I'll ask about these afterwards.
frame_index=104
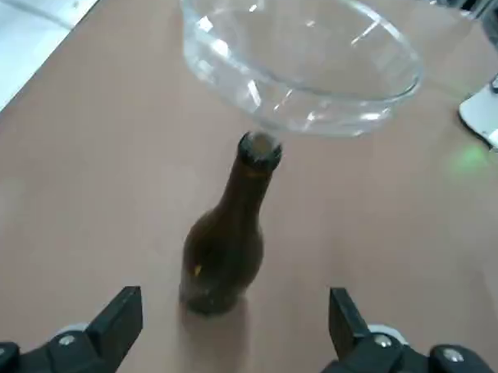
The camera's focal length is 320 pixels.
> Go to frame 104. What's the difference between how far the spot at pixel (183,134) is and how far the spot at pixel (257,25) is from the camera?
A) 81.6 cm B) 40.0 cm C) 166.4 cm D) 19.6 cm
B
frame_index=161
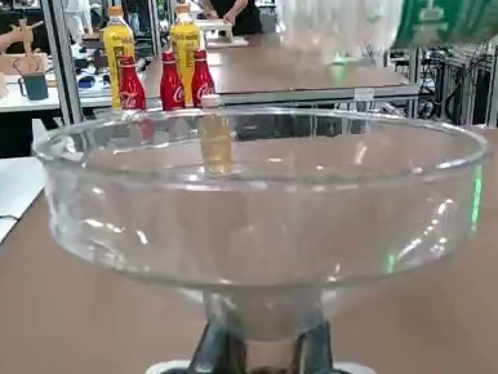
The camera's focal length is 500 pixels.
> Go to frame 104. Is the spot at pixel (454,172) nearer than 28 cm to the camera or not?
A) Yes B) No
B
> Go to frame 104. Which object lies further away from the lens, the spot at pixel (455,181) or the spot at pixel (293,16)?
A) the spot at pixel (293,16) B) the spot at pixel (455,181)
B
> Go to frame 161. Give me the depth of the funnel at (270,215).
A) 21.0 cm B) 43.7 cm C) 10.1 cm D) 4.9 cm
C
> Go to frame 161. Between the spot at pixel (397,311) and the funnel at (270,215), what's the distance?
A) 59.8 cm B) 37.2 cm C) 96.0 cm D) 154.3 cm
A
